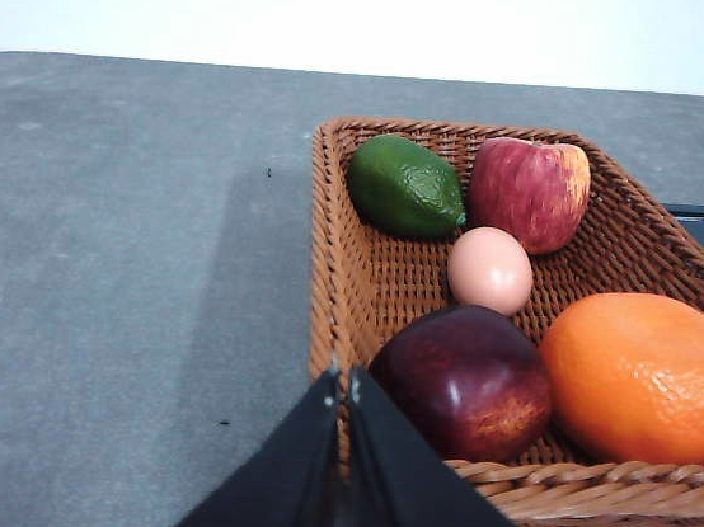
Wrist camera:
I'm trying to figure out if the point at (553,1) or the point at (107,485) is closer to the camera. Which?
The point at (107,485), it seems.
I'm trying to figure out if the dark red fruit seen at (467,379) or the basket seen at (333,273) is closer to the camera. Which?
The dark red fruit, it seems.
I'm trying to figure out if the pinkish egg seen at (488,268) or the orange fruit seen at (644,379) is closer to the camera. Which?
The orange fruit, it seems.
I'm trying to figure out if the point at (357,358) or the red-yellow apple seen at (533,192) is closer to the camera. Which?
The point at (357,358), it seems.
I'm trying to figure out if the point at (469,428) or the green avocado-like fruit seen at (406,186) is closer to the camera. Which?
The point at (469,428), it seems.
I'm trying to figure out if the point at (610,368) or the point at (389,66) is closer to the camera. Which?
The point at (610,368), it seems.
What is the distance between the camera and the point at (629,379)?
It's roughly 20.9 cm from the lens.
Quick check: how far is the orange fruit seen at (644,379) from the dark red fruit seen at (467,379)?
Close to 6.5 cm.
